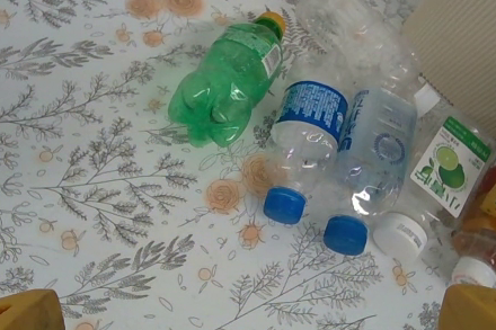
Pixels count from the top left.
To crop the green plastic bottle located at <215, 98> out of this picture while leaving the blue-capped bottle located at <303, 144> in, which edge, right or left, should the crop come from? left
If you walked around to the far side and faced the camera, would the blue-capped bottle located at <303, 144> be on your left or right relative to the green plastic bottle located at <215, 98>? left
